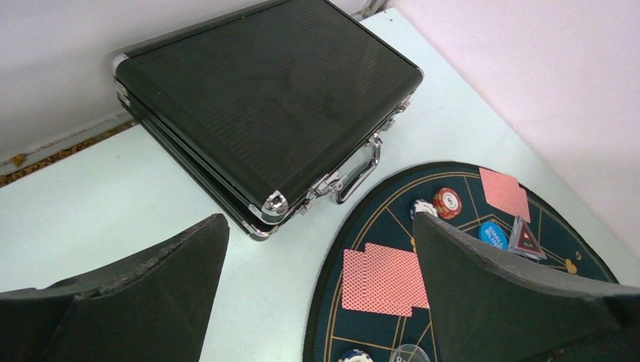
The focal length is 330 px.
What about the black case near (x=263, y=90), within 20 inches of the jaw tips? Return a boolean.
true
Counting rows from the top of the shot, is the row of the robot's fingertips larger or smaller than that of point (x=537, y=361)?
smaller
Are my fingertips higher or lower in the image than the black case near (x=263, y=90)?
lower
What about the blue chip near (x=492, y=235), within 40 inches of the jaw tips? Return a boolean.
true
